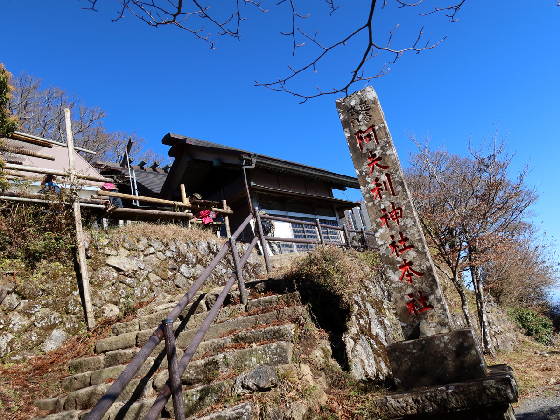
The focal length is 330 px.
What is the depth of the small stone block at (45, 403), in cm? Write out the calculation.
Opposite edges: (32, 403), (57, 403)
Physical size ≈ 32.2 cm
Size in pixels = 57 - 32 = 25 px
Distance = focal length · physical size / size in pixels = 330 · 32.2 / 25 = 425.0 cm
